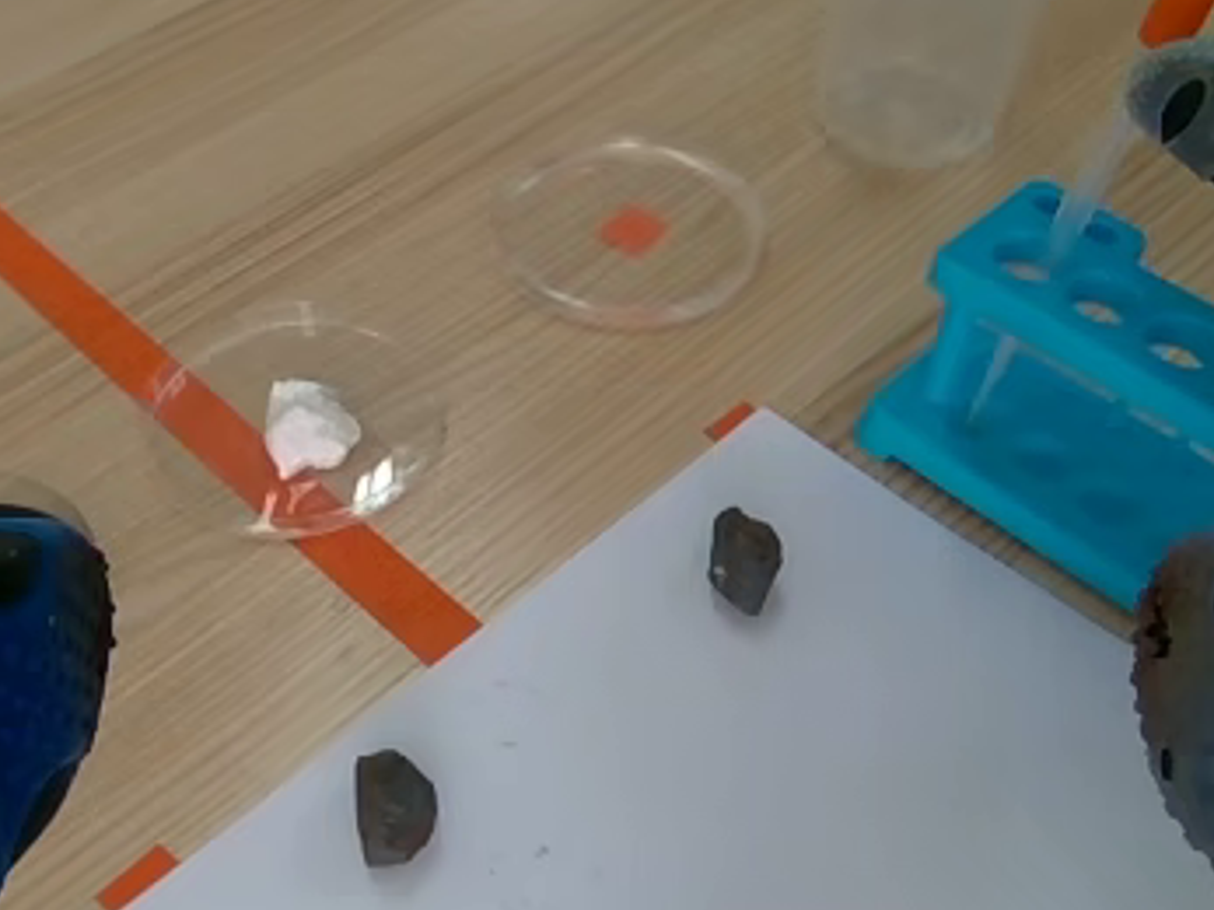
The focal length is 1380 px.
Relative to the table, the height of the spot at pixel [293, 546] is 0 centimeters.
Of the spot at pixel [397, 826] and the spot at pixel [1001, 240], the spot at pixel [397, 826] is lower.
